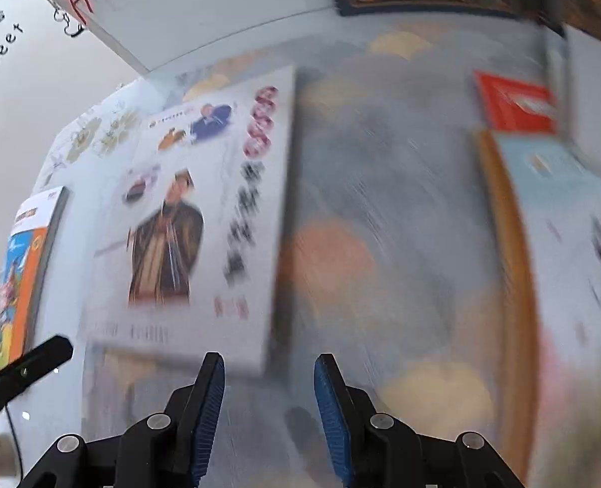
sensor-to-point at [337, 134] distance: 19.1cm.
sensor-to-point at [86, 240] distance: 26.1cm.
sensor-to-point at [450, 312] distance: 12.9cm.
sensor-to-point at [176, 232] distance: 19.5cm.
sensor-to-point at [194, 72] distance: 30.3cm.
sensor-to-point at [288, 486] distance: 12.0cm.
